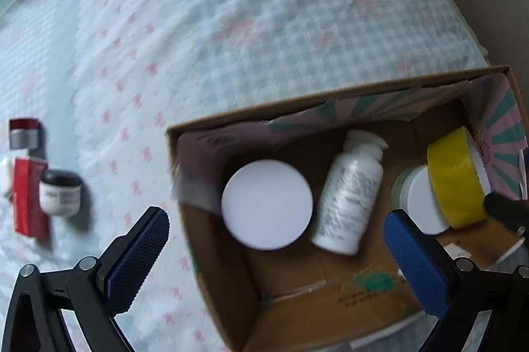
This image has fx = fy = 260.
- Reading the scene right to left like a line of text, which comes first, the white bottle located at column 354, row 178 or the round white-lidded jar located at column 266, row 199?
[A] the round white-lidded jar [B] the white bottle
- B
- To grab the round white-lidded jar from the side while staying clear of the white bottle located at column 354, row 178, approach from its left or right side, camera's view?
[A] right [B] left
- B
